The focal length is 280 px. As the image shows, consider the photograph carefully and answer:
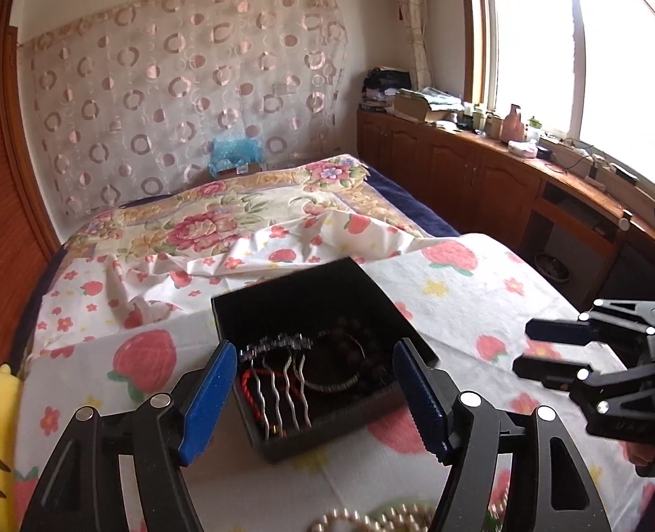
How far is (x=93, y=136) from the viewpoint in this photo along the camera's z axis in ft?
3.979

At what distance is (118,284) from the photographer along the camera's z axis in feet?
2.124

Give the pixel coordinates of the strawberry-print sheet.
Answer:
(477, 308)

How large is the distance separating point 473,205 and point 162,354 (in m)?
1.492

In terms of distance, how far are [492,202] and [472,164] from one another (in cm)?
21.8

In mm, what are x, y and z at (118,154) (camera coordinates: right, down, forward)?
(-1365, -750, 1379)

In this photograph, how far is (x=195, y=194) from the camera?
1.152m

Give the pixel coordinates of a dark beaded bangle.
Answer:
(344, 364)

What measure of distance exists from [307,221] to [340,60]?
1.550 meters

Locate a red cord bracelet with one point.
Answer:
(252, 384)

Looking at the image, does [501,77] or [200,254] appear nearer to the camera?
[200,254]

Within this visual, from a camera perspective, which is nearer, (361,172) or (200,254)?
(200,254)

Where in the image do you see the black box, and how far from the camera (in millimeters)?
(303,290), 240 millimeters

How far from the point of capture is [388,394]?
0.511 feet

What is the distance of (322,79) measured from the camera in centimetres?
169.0

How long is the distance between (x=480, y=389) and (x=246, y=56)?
6.642ft

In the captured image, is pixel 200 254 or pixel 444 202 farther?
pixel 444 202

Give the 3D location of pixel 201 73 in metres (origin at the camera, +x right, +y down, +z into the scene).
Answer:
(-0.788, -1.244, 1.369)

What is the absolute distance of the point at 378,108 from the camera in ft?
6.004

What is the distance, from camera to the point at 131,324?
564mm

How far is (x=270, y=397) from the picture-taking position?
194 millimetres
